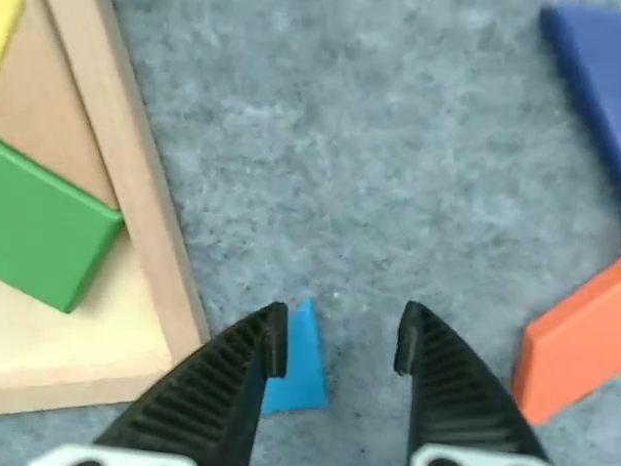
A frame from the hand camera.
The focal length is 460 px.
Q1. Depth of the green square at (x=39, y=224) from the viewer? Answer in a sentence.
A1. I'd estimate 11.5 cm.

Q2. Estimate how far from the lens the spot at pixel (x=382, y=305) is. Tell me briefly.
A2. 13.4 cm, roughly.

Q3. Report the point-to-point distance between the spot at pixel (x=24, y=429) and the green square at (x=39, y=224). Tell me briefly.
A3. Around 8.8 cm, point to point.

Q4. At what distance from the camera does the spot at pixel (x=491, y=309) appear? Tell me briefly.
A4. Somewhere near 13.3 cm.

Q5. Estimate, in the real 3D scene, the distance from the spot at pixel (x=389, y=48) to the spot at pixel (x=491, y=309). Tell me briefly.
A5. approx 7.8 cm

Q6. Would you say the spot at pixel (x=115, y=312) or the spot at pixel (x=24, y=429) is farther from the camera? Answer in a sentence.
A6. The spot at pixel (x=24, y=429), it's more distant.

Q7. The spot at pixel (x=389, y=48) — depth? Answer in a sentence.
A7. Its depth is about 10.5 cm.

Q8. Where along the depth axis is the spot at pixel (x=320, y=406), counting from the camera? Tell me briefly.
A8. 14.8 cm from the camera.

